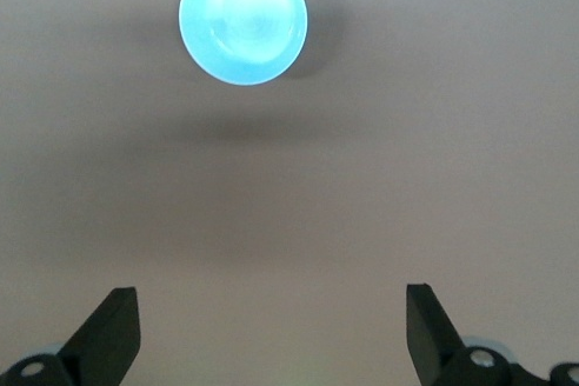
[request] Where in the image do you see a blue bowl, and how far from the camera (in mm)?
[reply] <244, 20>, 465 millimetres
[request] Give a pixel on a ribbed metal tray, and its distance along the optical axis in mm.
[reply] I can't answer that: there isn't a ribbed metal tray in the photo.
